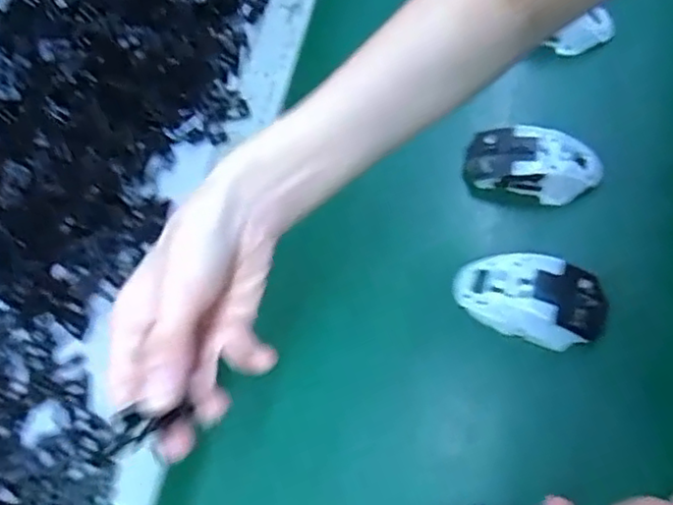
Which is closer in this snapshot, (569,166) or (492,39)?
(492,39)

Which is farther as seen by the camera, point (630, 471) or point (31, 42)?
point (31, 42)

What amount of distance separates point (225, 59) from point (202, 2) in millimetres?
75

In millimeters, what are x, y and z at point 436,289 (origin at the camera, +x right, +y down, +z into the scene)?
(95, 35, 620)

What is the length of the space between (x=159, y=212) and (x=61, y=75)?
0.16 meters

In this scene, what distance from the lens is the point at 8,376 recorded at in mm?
559

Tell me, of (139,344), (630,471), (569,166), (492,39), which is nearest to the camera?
(139,344)

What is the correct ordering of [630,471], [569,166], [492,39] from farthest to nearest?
[569,166]
[630,471]
[492,39]

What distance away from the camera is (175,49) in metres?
0.65

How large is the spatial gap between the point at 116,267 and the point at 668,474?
482 millimetres

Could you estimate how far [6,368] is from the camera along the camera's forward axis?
0.56 meters

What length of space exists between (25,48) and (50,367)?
11.61 inches

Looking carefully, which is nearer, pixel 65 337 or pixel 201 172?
pixel 65 337

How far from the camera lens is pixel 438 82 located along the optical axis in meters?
0.37

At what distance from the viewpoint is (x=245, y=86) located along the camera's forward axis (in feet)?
2.21

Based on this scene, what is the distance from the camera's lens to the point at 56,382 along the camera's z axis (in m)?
0.56

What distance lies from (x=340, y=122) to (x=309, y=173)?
0.110 ft

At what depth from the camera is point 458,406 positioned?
0.57m

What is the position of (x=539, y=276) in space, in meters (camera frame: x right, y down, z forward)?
(0.159, 0.019, 0.513)

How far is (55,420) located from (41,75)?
1.031 feet

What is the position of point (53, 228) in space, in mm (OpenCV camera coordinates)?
(-253, -22, 588)

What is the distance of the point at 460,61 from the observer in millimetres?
374

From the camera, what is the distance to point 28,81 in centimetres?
60.6
